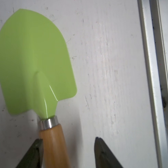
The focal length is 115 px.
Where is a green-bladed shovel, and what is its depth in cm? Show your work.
Pixel: (34, 58)
Edge pixels: (6, 105), (76, 88)
Span in pixels = √((76 − 6)² + (105 − 88)²) = 72 px
Real span ≈ 7.6 cm
Distance from the camera = focal length × real span ÷ span in pixels = 115 × 7.6 ÷ 72 = 12.1 cm
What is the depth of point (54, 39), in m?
0.124
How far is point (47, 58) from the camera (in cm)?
12.1
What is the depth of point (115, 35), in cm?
12.7
